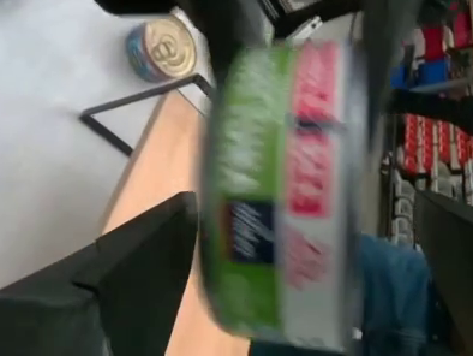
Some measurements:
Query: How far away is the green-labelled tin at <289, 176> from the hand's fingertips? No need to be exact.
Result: 0.03 metres
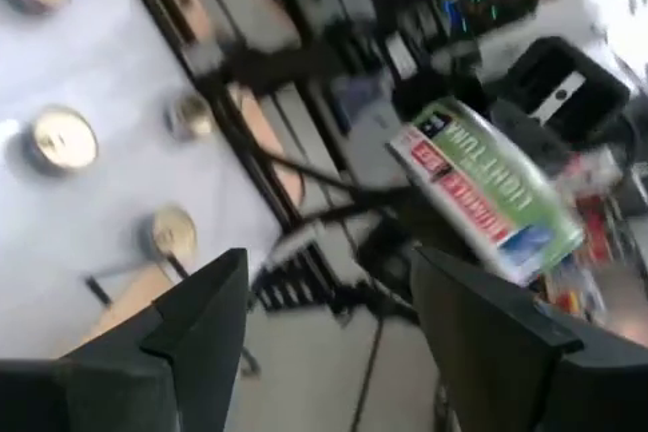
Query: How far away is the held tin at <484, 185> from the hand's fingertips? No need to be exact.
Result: 0.13 metres
